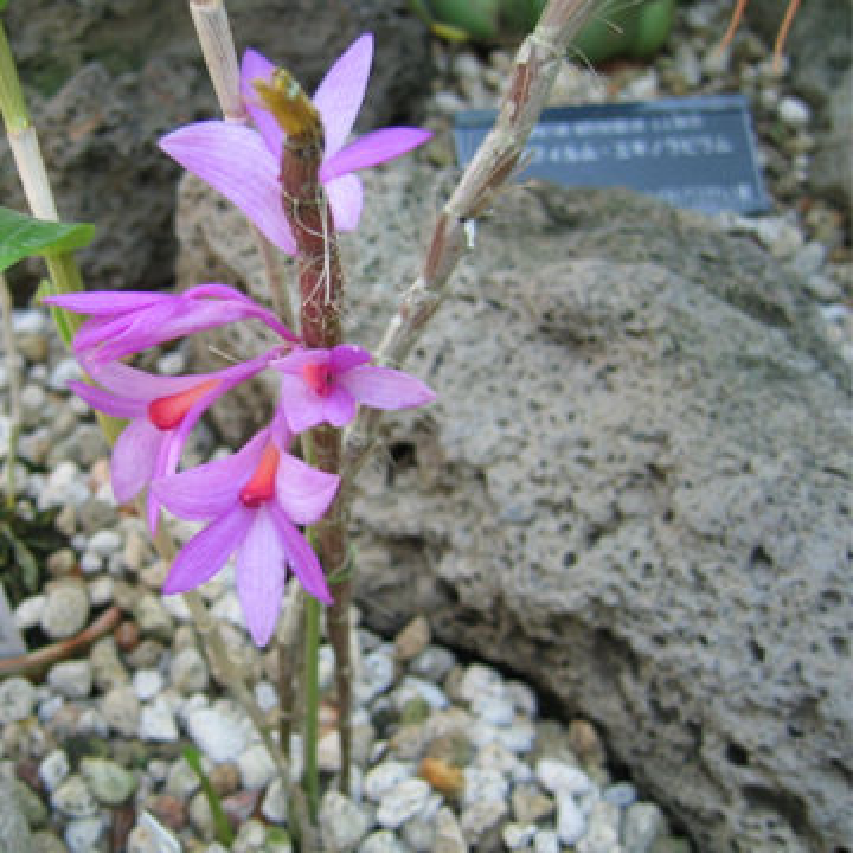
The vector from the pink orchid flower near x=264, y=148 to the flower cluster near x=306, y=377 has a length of 63 mm.
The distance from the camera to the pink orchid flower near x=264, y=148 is 412 mm.
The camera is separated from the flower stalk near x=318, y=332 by 435 mm.
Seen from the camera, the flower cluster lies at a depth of 414 mm.
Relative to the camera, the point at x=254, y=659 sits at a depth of 724 mm.
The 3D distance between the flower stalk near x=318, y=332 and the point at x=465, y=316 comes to 276 mm.
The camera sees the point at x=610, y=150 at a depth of 957 mm.
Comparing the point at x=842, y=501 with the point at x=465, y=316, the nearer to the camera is the point at x=842, y=501.
